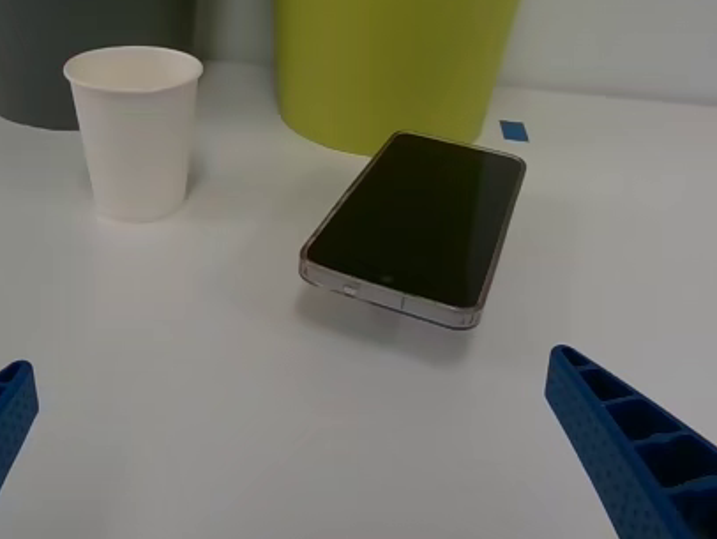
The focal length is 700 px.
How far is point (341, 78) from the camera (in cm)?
46.1
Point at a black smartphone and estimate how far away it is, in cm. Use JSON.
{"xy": [426, 228], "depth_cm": 32.5}
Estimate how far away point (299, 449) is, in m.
0.256
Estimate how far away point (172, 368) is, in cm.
29.0
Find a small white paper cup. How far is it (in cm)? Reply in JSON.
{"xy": [136, 122], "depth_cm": 35.0}
